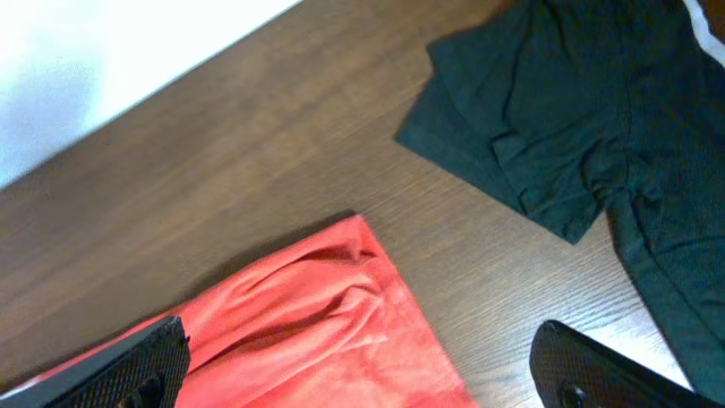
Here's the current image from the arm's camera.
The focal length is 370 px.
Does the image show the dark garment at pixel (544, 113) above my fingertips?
yes
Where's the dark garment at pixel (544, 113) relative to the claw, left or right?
right
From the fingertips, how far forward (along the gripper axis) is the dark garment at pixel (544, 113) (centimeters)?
27.9 cm
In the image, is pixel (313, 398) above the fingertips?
no
